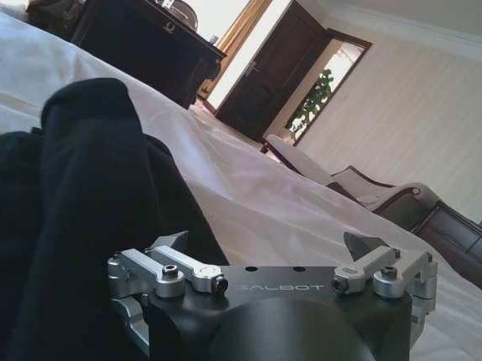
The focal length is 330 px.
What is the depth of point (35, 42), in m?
0.347
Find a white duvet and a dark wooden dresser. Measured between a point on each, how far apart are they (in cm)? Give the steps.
White duvet: pixel (278, 225), depth: about 38.6 cm
Dark wooden dresser: pixel (126, 30), depth: about 261.3 cm
Gap across the image: about 155.0 cm
Depth gap = 261.3 - 38.6 = 222.7 cm
Distance = sqrt(gap across the image^2 + depth gap^2) = sqrt(155.0^2 + 222.7^2) = 271.3 cm
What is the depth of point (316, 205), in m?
0.634
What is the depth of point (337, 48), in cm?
487.9
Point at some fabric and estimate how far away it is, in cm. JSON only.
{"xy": [235, 35], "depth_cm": 476.7}
